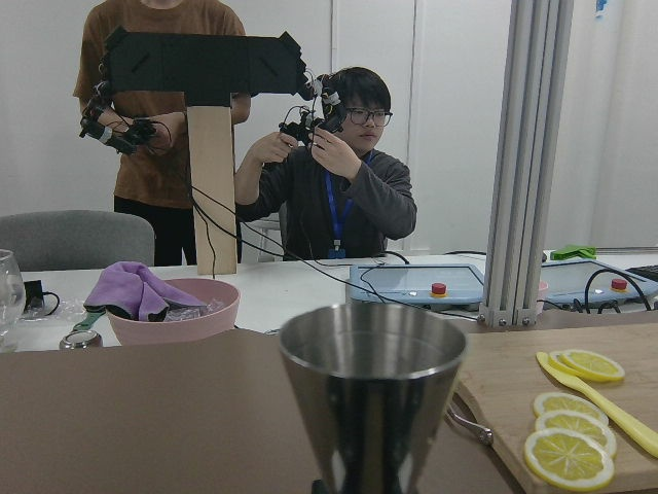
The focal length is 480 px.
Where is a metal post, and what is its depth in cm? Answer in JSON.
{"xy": [540, 23], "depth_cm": 52.5}
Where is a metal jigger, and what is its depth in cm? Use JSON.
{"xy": [371, 367], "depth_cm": 16.0}
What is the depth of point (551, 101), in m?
0.550
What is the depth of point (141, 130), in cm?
133.5
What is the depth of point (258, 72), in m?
1.072
